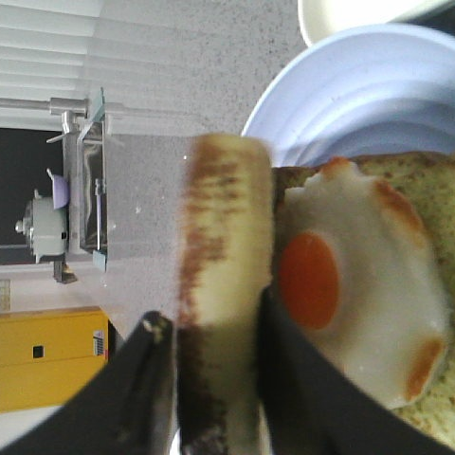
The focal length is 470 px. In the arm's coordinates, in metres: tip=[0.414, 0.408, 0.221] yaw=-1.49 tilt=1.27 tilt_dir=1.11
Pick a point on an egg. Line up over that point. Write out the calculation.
Egg: at (349, 285)
Where the gripper would land: (412, 333)
Error right in the picture ≈ -0.024 m
Error up in the picture ≈ 0.014 m
Picture right, in the arm's axes = (cos(yaw), sin(yaw)) = (cos(-1.49), sin(-1.49)) = (0.081, -0.997)
Picture up, in the arm's axes = (-sin(yaw), cos(yaw)) = (0.997, 0.081)
Move = error right × picture right + error up × picture up = -0.024 × (0.081, -0.997) + 0.014 × (0.997, 0.081) = (0.012, 0.025) m
New position = tip + move = (0.414, 0.408) + (0.012, 0.025) = (0.426, 0.433) m
Distance to move = √(0.012² + 0.025²) = 0.028 m
Lined up already (within 0.02 m)? 0.028 ≥ 0.02, so no
